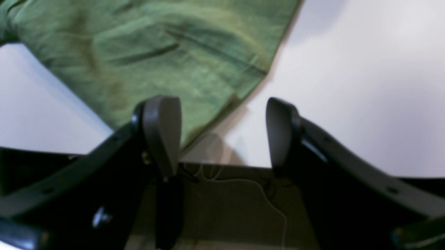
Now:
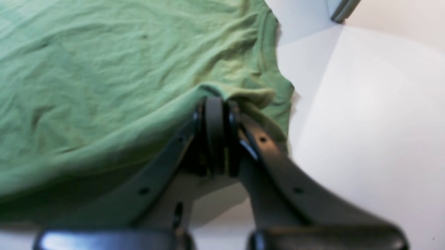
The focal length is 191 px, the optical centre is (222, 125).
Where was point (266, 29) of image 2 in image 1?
out of view
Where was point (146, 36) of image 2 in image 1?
out of view
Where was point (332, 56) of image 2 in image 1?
out of view
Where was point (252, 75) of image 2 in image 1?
out of view
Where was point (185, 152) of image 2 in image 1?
on the gripper
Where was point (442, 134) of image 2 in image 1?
out of view
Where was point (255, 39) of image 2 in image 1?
out of view
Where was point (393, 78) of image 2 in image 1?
out of view
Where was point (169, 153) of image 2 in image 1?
on the gripper
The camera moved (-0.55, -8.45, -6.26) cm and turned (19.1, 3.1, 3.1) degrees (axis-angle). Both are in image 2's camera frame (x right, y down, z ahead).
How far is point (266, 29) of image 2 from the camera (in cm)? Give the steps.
Match in image 1: out of view, so can't triangulate
Depth ≈ 28.9 cm
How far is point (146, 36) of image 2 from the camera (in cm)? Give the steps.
Match in image 1: out of view, so can't triangulate
Depth ≈ 27.3 cm
